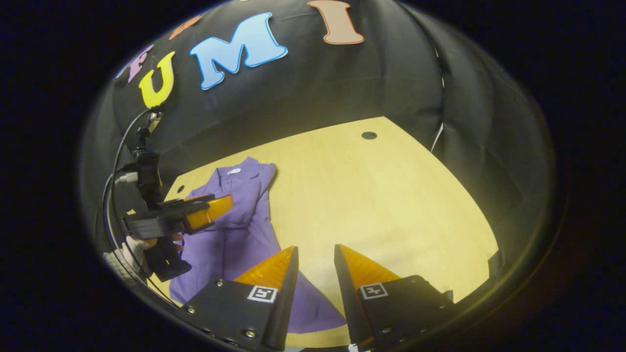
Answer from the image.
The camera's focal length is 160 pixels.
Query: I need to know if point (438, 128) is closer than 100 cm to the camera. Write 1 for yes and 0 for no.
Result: 1
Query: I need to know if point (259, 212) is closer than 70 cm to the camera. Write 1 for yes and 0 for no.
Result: 1
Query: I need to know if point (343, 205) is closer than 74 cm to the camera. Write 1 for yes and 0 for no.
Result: 1
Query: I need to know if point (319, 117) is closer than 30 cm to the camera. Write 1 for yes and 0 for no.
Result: 0
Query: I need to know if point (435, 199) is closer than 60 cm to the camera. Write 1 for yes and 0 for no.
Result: 1
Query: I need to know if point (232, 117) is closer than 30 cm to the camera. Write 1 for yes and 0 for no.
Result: 0
